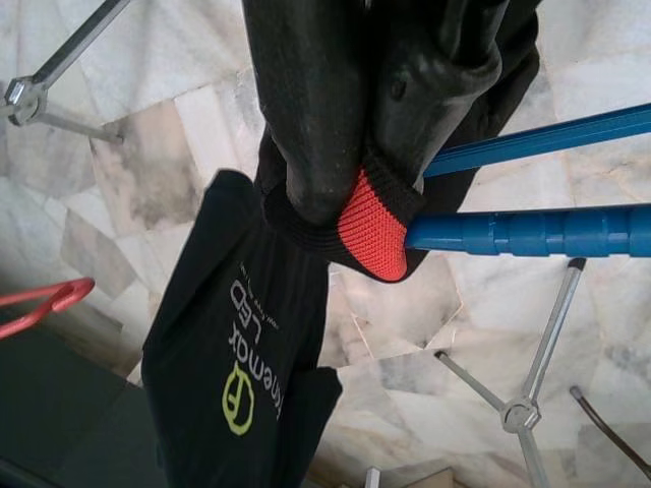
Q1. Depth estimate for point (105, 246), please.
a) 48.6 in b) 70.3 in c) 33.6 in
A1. a

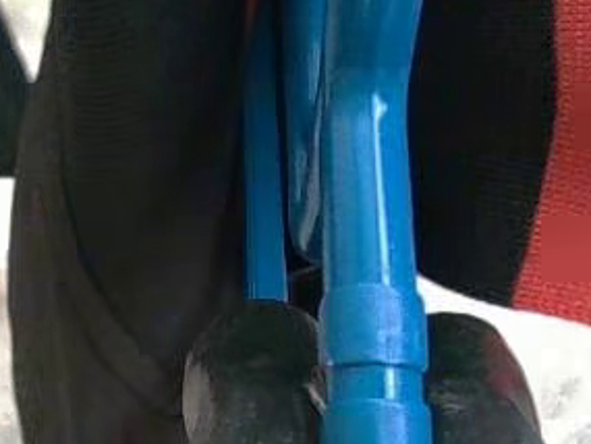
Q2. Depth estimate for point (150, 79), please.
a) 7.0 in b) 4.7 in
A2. b

